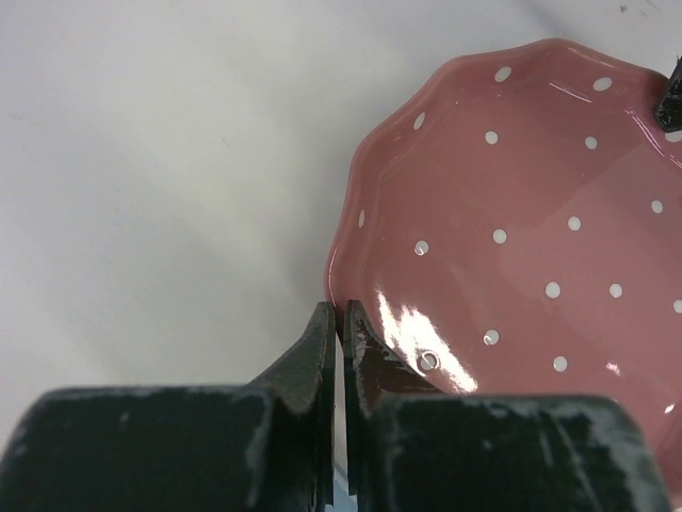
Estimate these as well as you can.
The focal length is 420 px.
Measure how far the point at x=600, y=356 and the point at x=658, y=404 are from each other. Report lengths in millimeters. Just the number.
29
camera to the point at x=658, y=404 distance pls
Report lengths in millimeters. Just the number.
166
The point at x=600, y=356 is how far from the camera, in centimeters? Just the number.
16.8
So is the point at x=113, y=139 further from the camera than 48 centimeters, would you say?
No.
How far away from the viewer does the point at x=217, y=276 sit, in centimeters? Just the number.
19.3
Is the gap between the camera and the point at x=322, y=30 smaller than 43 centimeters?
Yes.
